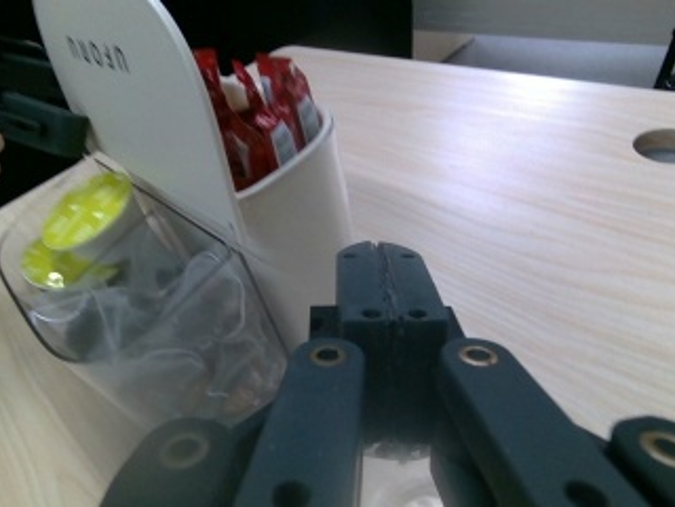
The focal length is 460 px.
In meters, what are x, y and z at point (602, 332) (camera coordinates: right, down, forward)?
(0.146, 0.044, 0.252)

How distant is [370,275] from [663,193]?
313 millimetres

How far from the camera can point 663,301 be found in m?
0.257

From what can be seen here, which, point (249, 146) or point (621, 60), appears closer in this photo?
point (249, 146)

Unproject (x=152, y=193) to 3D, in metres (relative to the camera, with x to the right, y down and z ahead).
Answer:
(-0.091, -0.030, 0.226)

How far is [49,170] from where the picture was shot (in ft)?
2.063

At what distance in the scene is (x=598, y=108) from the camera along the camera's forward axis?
0.408 metres

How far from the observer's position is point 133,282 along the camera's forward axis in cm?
25.0

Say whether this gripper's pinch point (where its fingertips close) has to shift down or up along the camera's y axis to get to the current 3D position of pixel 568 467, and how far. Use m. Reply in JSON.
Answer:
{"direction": "down", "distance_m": 0.017}

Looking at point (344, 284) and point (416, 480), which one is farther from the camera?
point (416, 480)

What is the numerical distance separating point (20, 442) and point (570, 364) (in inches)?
12.91

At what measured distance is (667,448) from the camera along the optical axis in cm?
5.7

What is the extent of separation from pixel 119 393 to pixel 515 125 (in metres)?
0.380

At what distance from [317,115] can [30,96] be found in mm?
216

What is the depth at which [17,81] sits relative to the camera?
0.286 metres

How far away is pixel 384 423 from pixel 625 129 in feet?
1.300

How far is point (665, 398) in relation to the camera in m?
0.220

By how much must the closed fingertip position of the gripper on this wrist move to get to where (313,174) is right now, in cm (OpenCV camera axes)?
(-1.8, -4.0, 8.3)

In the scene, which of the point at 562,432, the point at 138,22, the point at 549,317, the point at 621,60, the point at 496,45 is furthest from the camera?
the point at 496,45

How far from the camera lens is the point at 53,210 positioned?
0.247 m

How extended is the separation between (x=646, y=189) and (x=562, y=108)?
0.429ft

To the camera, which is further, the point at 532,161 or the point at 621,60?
the point at 621,60

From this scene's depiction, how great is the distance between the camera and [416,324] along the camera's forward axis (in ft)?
0.269

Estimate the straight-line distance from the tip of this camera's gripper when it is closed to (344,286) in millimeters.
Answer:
21

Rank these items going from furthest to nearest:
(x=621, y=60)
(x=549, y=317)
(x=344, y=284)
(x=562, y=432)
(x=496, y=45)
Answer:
1. (x=496, y=45)
2. (x=621, y=60)
3. (x=549, y=317)
4. (x=344, y=284)
5. (x=562, y=432)

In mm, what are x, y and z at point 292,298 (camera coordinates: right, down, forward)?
(-22, 22, 220)

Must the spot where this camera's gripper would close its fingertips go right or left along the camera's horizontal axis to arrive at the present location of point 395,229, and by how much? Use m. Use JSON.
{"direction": "right", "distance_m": 0.036}
